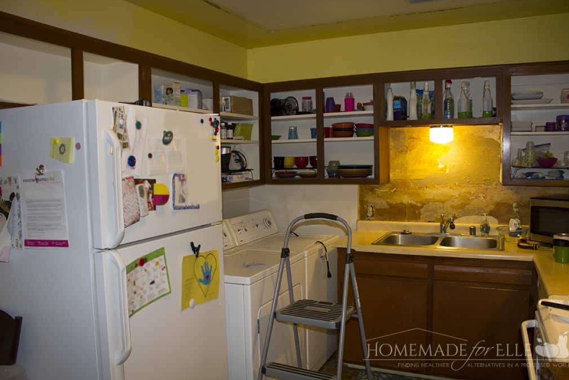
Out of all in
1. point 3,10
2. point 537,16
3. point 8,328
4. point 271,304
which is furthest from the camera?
point 537,16

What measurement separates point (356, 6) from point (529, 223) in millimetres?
1972

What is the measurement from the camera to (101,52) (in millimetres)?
2296

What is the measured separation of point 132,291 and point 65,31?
121 cm

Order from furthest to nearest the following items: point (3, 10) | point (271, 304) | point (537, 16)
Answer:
point (537, 16) > point (271, 304) > point (3, 10)

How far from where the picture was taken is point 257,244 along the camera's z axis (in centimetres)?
349

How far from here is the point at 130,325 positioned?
1.79 m

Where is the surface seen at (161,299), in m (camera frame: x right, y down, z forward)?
(-0.51, 0.46, 1.95)

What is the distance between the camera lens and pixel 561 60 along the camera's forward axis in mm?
3343

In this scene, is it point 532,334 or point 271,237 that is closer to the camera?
point 532,334

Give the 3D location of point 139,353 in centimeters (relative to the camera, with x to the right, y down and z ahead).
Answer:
(-57, 64, 184)

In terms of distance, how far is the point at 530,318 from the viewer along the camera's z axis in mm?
2894

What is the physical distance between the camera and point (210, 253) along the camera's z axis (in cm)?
226

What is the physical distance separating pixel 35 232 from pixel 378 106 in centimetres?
253

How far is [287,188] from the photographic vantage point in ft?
13.5

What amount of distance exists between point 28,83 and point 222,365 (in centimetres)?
168

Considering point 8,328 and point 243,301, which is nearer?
point 8,328

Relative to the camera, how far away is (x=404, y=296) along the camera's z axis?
3.23 m

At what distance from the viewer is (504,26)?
348cm

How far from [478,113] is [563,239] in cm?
120

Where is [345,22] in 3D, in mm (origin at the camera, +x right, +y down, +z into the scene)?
(445, -1227, 3441)

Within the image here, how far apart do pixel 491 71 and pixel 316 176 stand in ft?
4.86

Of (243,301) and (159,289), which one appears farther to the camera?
(243,301)
